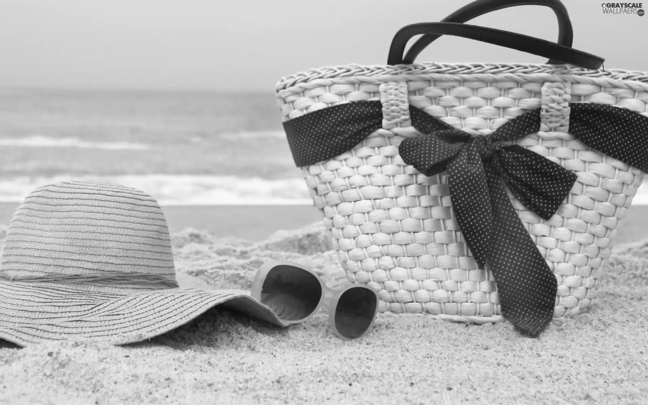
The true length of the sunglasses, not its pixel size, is 13.2 cm.
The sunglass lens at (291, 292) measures 5.8 cm across.
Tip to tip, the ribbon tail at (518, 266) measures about 18.6 cm.
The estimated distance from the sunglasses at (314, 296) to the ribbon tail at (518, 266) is 21.6 cm.
